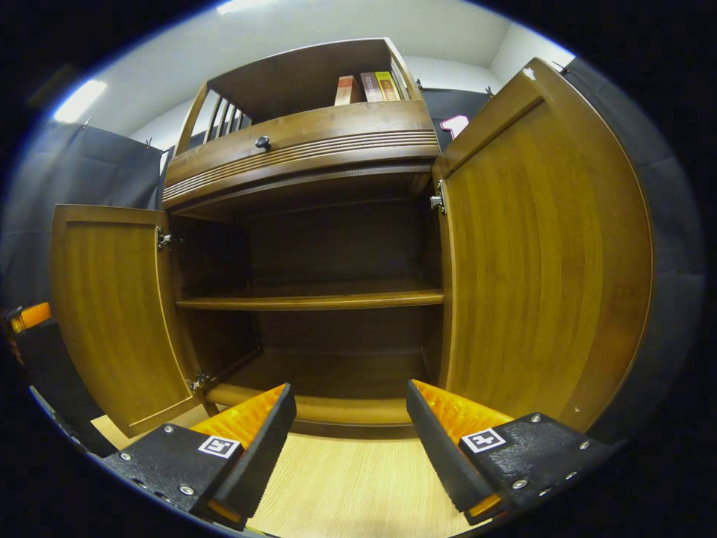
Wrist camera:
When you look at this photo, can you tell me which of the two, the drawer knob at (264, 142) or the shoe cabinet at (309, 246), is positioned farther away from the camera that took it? shoe cabinet
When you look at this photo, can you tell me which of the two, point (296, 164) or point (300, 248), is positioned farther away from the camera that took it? point (300, 248)
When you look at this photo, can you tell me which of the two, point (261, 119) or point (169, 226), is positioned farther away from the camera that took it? point (261, 119)
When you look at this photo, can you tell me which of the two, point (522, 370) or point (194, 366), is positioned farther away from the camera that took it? point (194, 366)
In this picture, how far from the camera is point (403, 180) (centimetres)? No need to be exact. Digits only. 41
